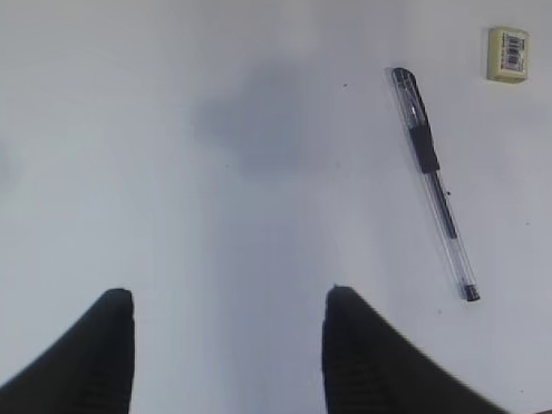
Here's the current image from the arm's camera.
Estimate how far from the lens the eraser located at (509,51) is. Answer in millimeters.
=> I'd estimate 354 mm.
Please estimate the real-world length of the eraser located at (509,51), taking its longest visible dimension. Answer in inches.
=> Estimated 1.4 in.
